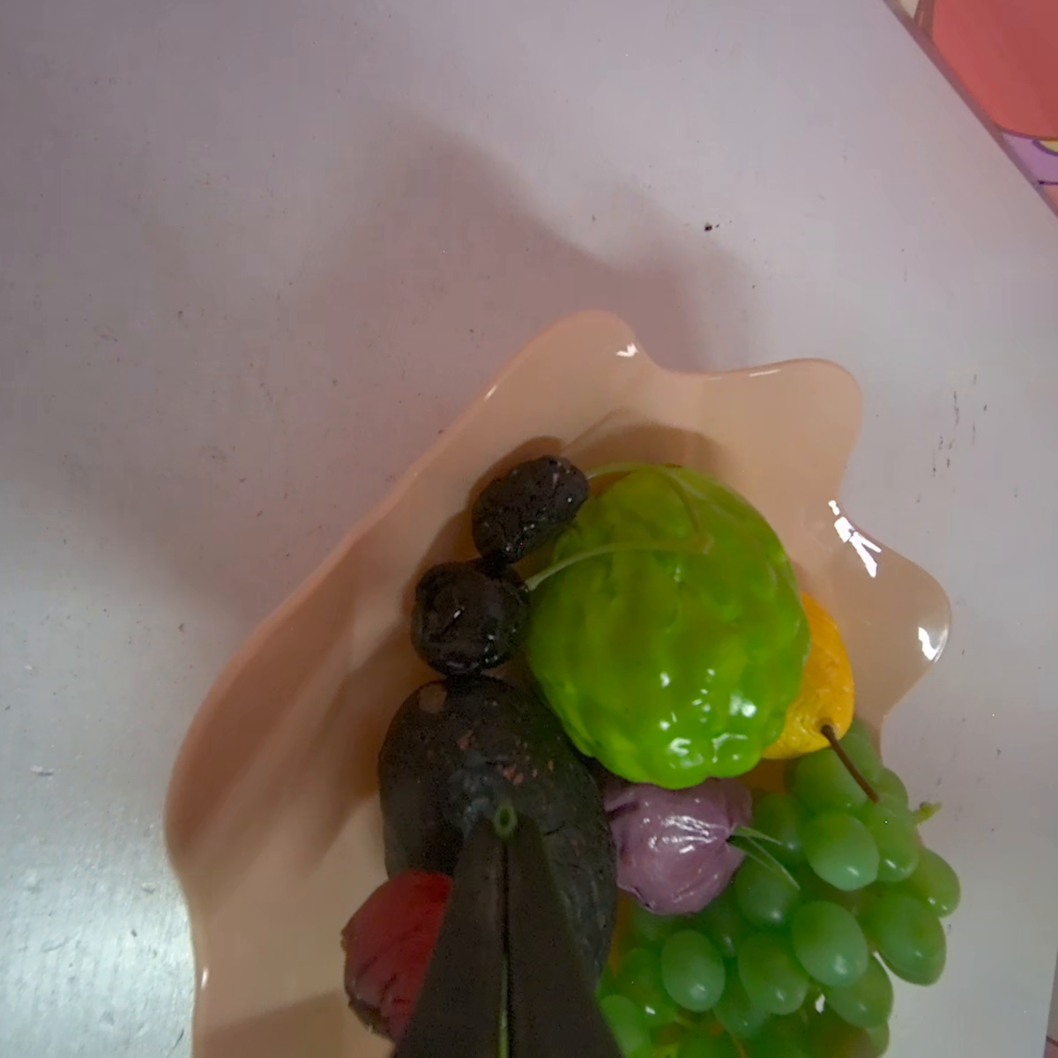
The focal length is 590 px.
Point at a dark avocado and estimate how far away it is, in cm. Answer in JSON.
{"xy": [480, 747], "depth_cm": 12.9}
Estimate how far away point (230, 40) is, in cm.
14.7
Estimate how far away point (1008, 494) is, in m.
0.386
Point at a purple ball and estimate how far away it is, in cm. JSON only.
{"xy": [674, 828], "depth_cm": 16.7}
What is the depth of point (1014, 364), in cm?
37.9
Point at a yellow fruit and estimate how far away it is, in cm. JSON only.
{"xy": [821, 707], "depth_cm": 16.3}
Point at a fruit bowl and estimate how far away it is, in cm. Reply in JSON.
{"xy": [791, 402], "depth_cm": 17.0}
